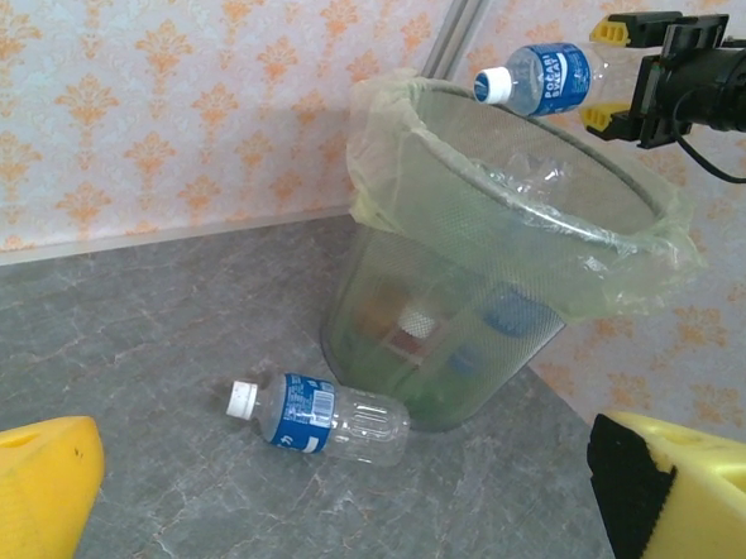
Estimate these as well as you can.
Operator: For the fingers to point straight at the held bottle located at (544, 77), how much horizontal and vertical travel is needed?
Robot: Needs 17.1 cm to the right and 2.6 cm up to point at the held bottle located at (544, 77).
Operator: What distance along the pointing axis separates the jaws from the held bottle located at (544, 77)?
Robot: Still 37.9 cm.
